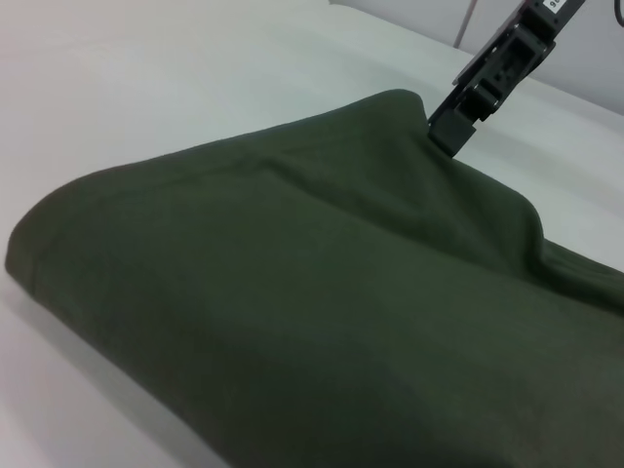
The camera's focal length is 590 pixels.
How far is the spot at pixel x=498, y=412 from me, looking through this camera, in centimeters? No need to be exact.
24 centimeters
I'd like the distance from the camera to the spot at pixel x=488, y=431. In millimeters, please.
226 millimeters
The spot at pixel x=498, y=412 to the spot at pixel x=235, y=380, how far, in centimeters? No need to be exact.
11 centimeters
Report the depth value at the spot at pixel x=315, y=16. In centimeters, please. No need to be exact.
73 centimeters
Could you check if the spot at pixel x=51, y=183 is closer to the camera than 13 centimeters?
nope
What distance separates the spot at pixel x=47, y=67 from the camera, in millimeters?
423 millimeters
